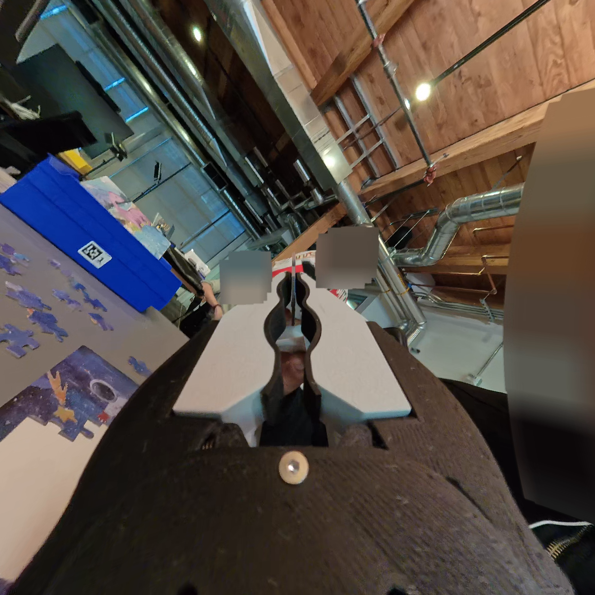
Query: Need to know how much deeper pixel column 221, row 46 is than pixel column 483, row 231.
Options: 1.2 metres | 0.7 metres
Result: 0.7 metres
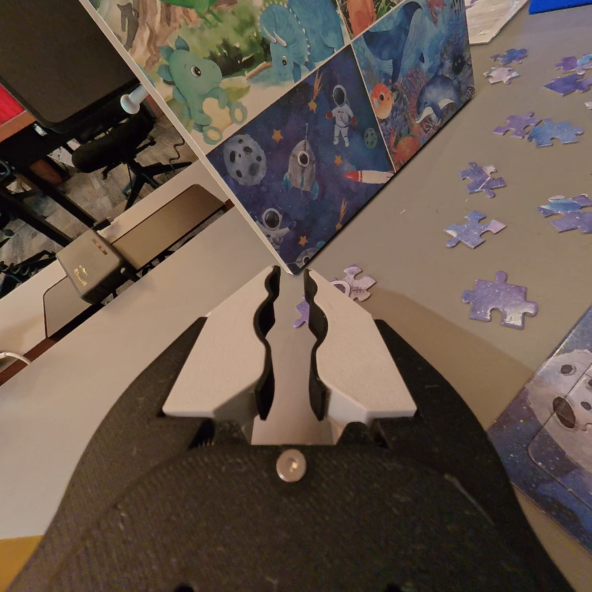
Query: Need to know how much deeper pixel column 161, row 241 is than the grey tabletop near column 416, row 198.
Options: 0.1 metres | 0.2 metres | 0.6 metres | 0.3 metres
Result: 0.1 metres
